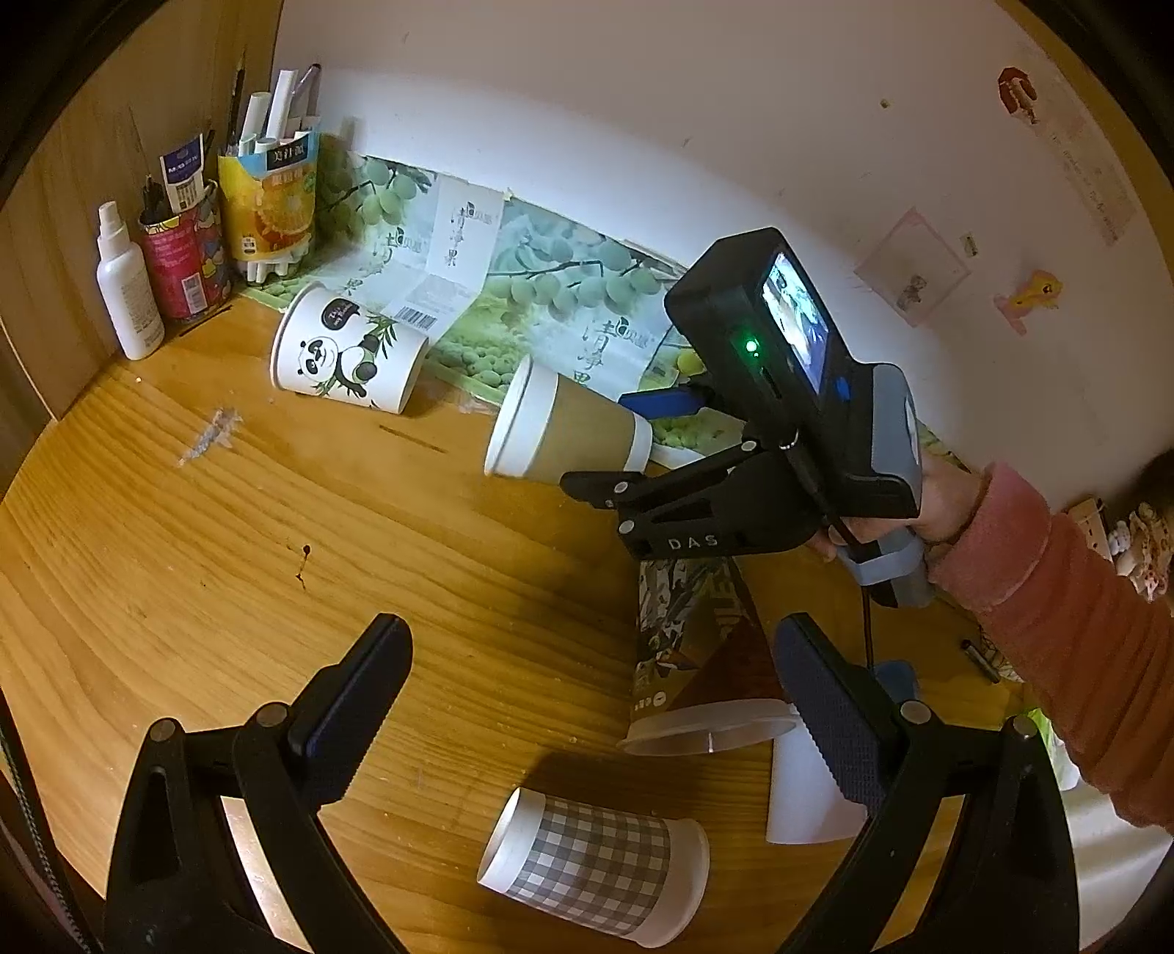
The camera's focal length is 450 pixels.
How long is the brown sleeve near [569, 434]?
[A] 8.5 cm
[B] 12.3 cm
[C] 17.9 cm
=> A
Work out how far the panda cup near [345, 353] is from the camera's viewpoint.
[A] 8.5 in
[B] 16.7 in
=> A
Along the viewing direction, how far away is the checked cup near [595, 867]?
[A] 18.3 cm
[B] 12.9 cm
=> B
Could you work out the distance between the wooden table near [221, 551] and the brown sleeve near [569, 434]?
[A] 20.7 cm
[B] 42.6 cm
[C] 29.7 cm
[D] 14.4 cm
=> A
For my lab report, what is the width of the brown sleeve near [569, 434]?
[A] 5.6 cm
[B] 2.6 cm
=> A
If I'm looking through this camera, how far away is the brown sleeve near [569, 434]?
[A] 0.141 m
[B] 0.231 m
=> B
